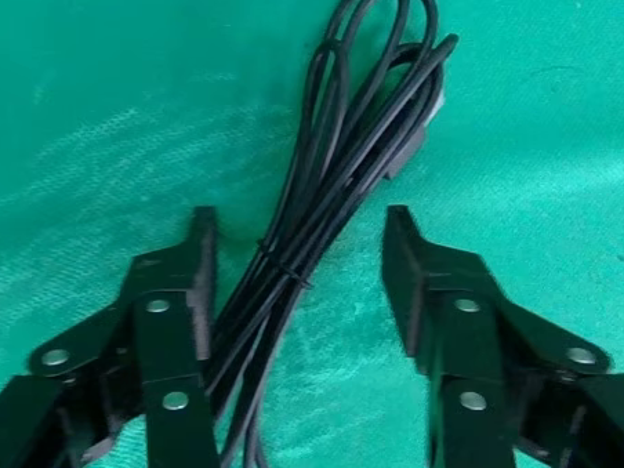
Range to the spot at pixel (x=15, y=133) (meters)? 0.138
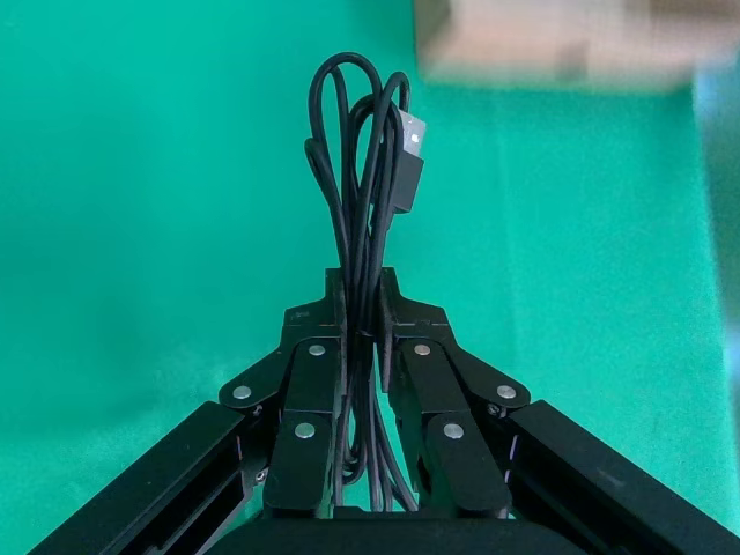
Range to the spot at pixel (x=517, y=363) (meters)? 0.294
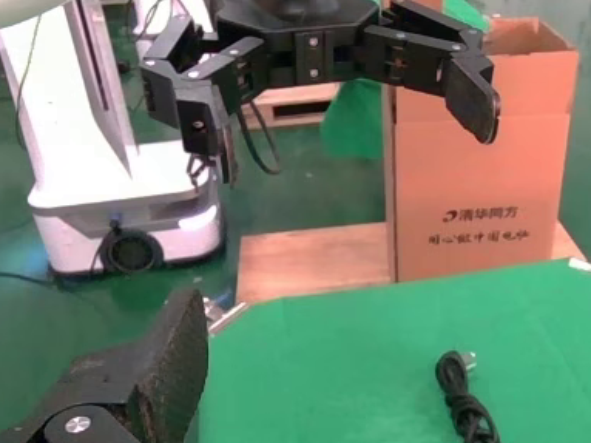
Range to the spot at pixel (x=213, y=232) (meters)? 2.330
